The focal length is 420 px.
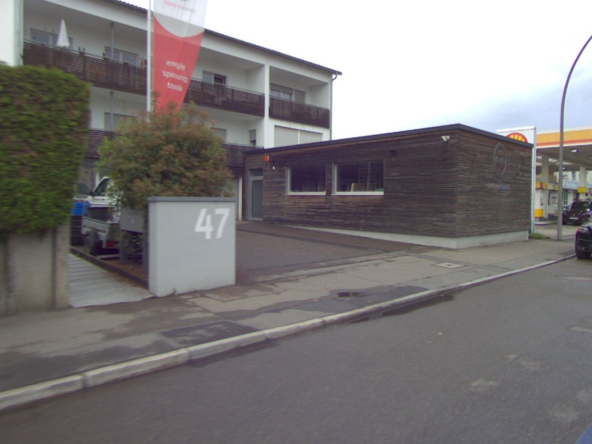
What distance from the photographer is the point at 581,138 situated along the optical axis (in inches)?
957

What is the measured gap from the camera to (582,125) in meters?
24.3

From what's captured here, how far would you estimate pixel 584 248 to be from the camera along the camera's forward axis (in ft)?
42.1

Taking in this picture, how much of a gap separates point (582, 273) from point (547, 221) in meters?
23.9

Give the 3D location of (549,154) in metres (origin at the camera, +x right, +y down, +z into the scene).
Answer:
(21.13, -4.94, 31.62)

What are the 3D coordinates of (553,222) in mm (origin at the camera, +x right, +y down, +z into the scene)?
(19939, -68, 29629)

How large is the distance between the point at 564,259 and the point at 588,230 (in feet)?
5.39

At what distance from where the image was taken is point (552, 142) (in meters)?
26.3

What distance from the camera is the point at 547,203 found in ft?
98.9

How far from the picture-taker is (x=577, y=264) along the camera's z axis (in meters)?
10.8

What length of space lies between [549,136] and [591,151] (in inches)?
259

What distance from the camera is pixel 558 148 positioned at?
29095mm

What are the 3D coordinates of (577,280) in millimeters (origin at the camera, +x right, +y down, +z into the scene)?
(6174, 1116, 8523)

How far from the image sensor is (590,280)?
8.46 meters

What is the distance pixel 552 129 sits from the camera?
26.3m
